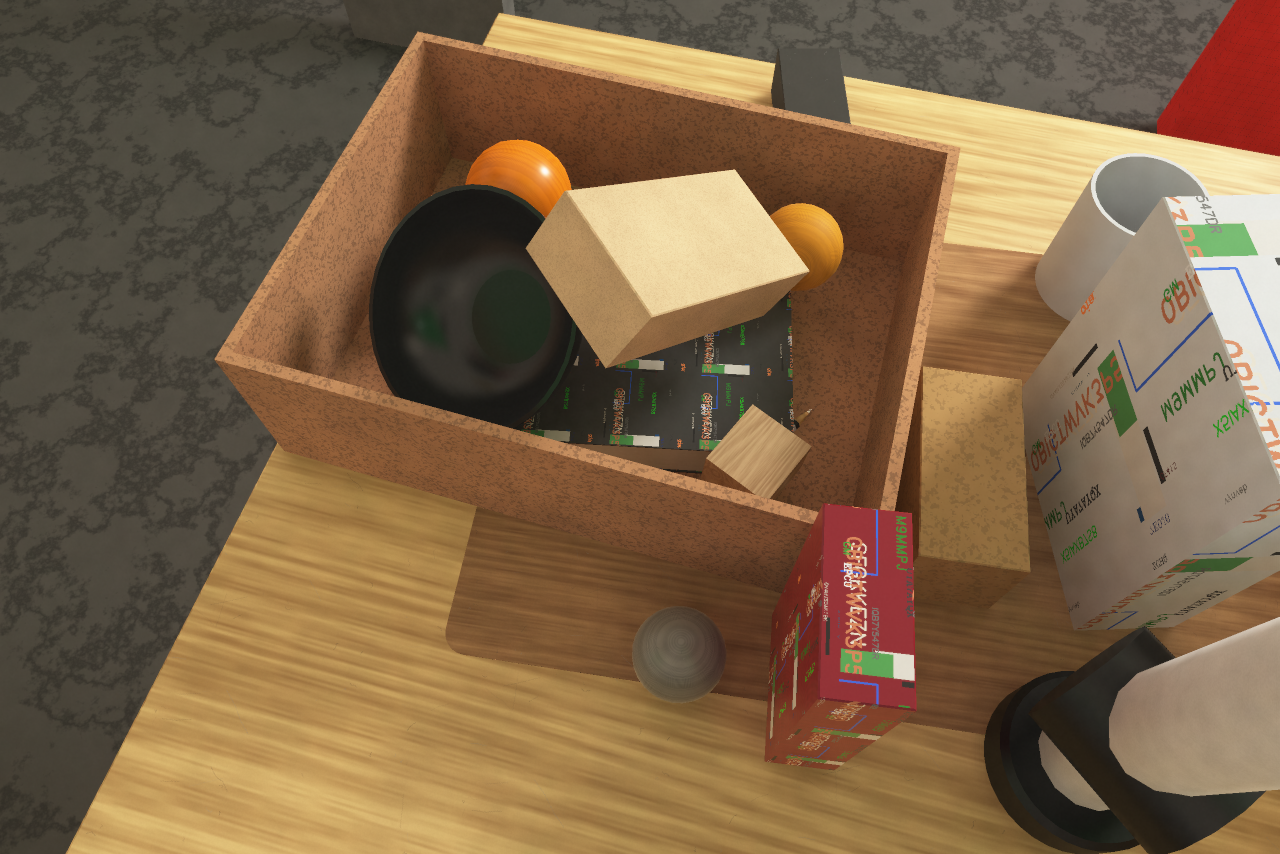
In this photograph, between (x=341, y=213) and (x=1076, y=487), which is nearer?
(x=1076, y=487)

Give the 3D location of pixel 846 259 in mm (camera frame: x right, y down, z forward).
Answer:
(164, -133, 717)

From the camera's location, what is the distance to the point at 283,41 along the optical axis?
203.7 centimetres

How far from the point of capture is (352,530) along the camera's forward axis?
2.004 ft

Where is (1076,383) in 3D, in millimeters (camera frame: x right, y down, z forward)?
(273, -27, 566)

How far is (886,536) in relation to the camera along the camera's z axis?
0.416 meters

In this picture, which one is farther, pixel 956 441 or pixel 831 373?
pixel 831 373

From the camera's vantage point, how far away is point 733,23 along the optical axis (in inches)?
81.54

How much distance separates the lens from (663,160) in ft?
2.288

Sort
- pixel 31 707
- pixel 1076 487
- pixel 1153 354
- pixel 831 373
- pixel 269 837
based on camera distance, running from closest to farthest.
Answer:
pixel 1153 354
pixel 269 837
pixel 1076 487
pixel 831 373
pixel 31 707

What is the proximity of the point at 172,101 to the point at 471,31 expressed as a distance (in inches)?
26.08

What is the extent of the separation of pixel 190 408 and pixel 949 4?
6.100 ft

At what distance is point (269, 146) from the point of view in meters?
1.885

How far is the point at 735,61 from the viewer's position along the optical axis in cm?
83.0

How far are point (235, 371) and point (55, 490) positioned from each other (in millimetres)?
1230

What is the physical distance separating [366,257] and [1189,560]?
55.9 cm

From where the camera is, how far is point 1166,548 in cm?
47.7
